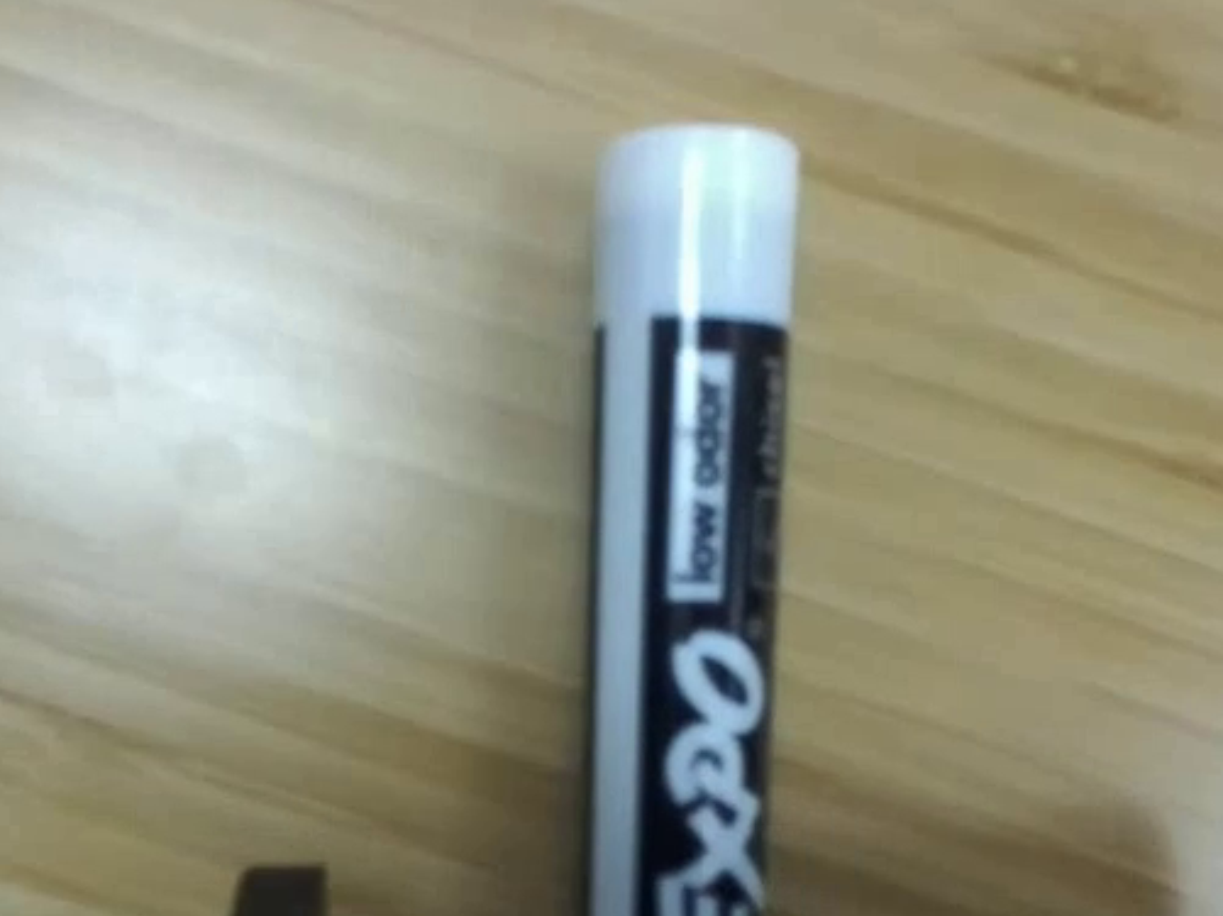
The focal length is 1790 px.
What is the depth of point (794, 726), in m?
0.168
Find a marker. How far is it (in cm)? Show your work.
Pixel: (699, 186)
Edges: (591, 729), (767, 736)
Size in the image = √((767 − 591)² + (736 − 729)²) = 176 px
Physical size ≈ 1.4 cm
Distance from the camera = focal length × physical size ÷ size in the image = 1790 × 1.4 ÷ 176 = 14.2 cm
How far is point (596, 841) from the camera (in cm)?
14.9
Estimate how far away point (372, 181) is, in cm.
16.5
